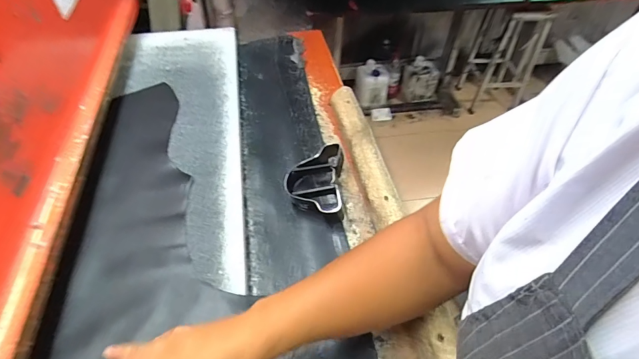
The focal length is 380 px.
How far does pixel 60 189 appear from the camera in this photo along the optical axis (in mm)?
471

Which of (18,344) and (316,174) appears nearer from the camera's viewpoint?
(18,344)

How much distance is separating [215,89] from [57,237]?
402 mm

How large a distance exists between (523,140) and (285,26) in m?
2.138

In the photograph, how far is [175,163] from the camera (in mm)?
600

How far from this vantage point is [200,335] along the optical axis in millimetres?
338

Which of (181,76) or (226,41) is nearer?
(181,76)

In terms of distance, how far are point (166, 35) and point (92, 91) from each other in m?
0.315

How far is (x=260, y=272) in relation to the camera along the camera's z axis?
0.517 metres

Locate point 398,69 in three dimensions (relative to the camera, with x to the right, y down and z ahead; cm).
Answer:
(48.6, -67.4, 231.3)

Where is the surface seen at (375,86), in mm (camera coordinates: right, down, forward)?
(342, -571, 2312)

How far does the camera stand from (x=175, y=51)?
0.829 m

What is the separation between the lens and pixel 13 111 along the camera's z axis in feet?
1.377

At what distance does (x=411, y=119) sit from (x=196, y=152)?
1.920m

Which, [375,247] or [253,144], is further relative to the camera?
[253,144]

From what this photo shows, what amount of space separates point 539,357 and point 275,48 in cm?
81.9

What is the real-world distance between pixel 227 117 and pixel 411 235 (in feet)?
1.433

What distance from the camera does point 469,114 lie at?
2373 millimetres

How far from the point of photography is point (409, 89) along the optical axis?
238.1 centimetres

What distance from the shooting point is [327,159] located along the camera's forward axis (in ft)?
2.048

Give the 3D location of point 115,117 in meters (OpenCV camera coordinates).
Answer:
(-0.363, -0.110, 0.669)

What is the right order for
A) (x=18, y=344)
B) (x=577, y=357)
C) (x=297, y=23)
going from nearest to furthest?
(x=577, y=357)
(x=18, y=344)
(x=297, y=23)

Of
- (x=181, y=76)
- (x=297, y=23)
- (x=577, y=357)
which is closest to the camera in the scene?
(x=577, y=357)
